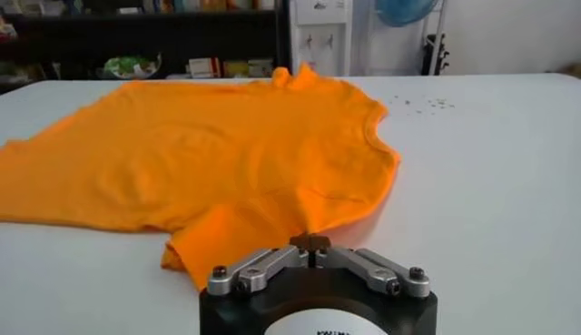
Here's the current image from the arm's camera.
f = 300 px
Q: Does the cloth near (209,155) fall at a range of less than 20 cm from the camera?
A: No
Q: Which is further into the scene, the point at (114,17) or the point at (518,242)?
A: The point at (114,17) is the farther one.
Q: How far does the point at (423,223) lie from the point of view of this shot in centimetres?
A: The depth is 28.6 cm.
Q: Seen from the camera, which is farther off, the point at (93,169) or the point at (497,28)?
A: That would be the point at (497,28).
Q: How much distance separates the camera from the point at (253,20) in centimetres?
A: Roughly 174.5 cm from the viewpoint.
Q: The point at (153,19) is how far from the camera in centimetres?
A: 174.1 cm or so.
Q: Find the real distance, not the image one, between the point at (93,169) and the cloth near (209,155). Answer in centimetres.
A: Close to 14.5 cm.
